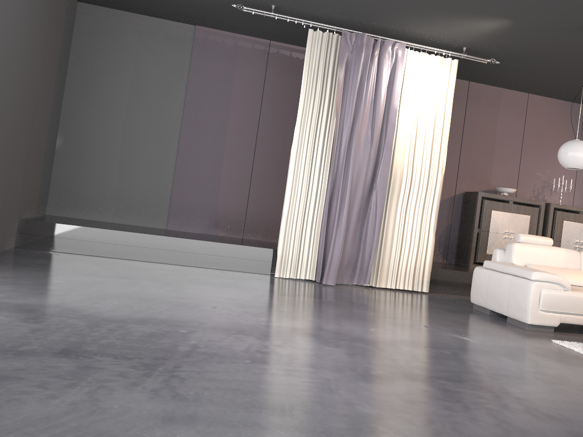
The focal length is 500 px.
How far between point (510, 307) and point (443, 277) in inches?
61.5

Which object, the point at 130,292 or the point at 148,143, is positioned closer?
the point at 130,292

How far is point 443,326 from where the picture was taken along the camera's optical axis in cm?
414

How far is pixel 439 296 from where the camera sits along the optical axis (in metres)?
5.96

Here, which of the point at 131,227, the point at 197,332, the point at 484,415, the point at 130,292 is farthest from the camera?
the point at 131,227

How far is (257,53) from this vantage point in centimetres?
678

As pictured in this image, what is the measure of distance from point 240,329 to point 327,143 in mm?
3097

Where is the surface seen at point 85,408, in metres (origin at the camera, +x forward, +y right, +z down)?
(1.76, -0.72, 0.75)

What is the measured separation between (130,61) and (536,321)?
5.47m

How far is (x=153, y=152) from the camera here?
652cm

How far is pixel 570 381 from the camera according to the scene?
2.98 m

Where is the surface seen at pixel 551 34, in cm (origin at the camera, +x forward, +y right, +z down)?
(537, 277, -169)

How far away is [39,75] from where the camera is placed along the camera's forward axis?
5258 mm

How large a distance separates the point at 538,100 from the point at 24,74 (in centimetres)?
692

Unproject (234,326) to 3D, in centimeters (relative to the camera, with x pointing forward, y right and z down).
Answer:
(320, -36, 84)

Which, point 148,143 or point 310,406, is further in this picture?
point 148,143

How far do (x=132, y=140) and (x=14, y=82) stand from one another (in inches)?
77.8

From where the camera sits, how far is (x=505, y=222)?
708 centimetres

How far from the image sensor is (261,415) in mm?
1904

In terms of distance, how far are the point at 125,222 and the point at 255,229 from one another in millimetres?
1680

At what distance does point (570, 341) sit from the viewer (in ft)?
13.7

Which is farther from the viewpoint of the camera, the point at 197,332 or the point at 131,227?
the point at 131,227

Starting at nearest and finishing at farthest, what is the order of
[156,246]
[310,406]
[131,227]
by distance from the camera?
1. [310,406]
2. [156,246]
3. [131,227]
